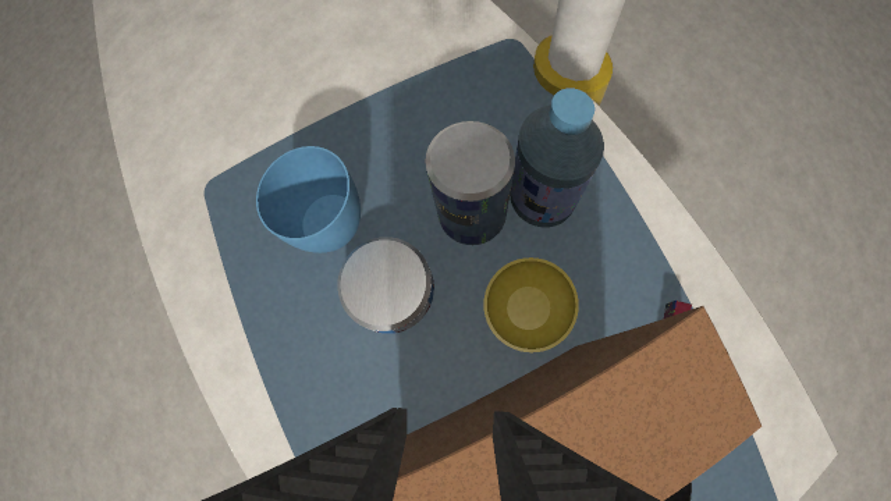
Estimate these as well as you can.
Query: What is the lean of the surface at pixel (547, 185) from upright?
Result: 0°.
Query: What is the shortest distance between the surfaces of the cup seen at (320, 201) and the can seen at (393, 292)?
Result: 1.1 cm.
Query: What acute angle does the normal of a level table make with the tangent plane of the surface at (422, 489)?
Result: 90°.
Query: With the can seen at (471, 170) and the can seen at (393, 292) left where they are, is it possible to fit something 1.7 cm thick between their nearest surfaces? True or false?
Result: True.
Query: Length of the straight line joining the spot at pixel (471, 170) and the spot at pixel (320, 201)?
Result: 19.5 cm.
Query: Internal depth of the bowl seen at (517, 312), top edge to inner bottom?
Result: 2.3 cm.
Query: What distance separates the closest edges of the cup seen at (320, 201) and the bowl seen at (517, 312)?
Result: 13.0 cm.
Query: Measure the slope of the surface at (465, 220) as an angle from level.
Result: 90°.
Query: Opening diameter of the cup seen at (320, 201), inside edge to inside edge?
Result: 8.2 cm.
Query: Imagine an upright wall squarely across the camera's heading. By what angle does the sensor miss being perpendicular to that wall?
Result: 16°.
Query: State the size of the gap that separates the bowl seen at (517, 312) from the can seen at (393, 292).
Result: 4.7 cm.
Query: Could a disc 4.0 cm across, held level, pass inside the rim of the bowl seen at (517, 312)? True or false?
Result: True.
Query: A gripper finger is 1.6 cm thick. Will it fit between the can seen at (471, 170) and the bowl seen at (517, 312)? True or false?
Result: True.
